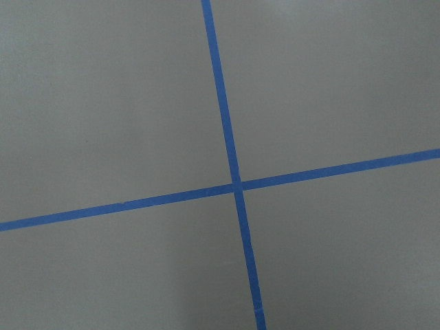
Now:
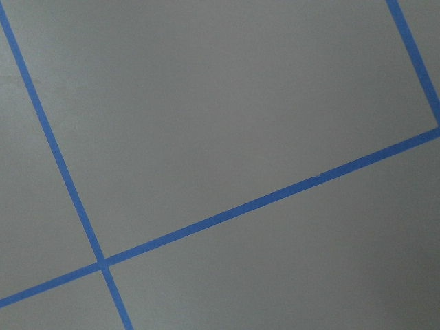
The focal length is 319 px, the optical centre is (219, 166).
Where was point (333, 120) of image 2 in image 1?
[147, 156]
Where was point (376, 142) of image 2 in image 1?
[179, 185]
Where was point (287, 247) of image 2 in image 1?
[83, 263]
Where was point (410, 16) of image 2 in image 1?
[230, 82]
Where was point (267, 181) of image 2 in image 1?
[79, 198]
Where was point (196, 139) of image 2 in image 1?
[27, 144]
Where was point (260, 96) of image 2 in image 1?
[90, 119]
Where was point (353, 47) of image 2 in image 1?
[177, 96]
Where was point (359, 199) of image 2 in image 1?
[155, 233]
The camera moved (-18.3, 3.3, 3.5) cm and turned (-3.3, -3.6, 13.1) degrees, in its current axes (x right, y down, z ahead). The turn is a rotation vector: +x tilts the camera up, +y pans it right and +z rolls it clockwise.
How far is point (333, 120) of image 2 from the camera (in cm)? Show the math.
Same point in image 1: (147, 156)
Lens distortion: small
With the camera's turn undone = (147, 156) rotated by (3.3, 3.6, -13.1) degrees = (165, 152)
Parallax in x = 165 - 333 = -168 px
Pixels from centre = 165 - 219 = -54 px
Depth = (focal length × move right - pixels from centre × move ahead) / parallax = (319 × (-18.3) - (-54) × 3.5) / (-168) = (-5837.7 - (-189)) / (-168) = -5648.7 / (-168) = 33.6 cm
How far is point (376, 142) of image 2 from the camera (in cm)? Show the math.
Same point in image 1: (179, 185)
Lens distortion: small
With the camera's turn undone = (179, 185) rotated by (3.3, 3.6, -13.1) degrees = (202, 173)
Parallax in x = 202 - 376 = -174 px
Pixels from centre = 202 - 219 = -17 px
Depth = (focal length × move right - pixels from centre × move ahead) / parallax = (319 × (-18.3) - (-17) × 3.5) / (-174) = (-5837.7 - (-59.5)) / (-174) = -5778.2 / (-174) = 33.2 cm
